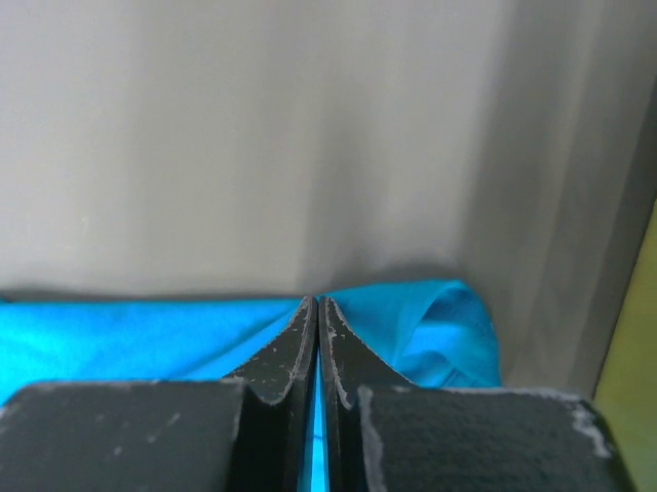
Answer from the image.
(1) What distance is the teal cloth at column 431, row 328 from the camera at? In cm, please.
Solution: 15.1 cm
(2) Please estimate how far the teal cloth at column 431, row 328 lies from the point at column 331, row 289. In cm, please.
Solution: 4.1 cm
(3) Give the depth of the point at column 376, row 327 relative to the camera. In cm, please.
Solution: 15.0 cm
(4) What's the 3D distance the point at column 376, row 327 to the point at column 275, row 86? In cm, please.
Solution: 9.4 cm
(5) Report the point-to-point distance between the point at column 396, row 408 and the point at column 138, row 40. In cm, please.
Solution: 15.0 cm
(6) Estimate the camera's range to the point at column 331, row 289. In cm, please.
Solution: 15.6 cm
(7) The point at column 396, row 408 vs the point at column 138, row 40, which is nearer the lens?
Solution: the point at column 396, row 408
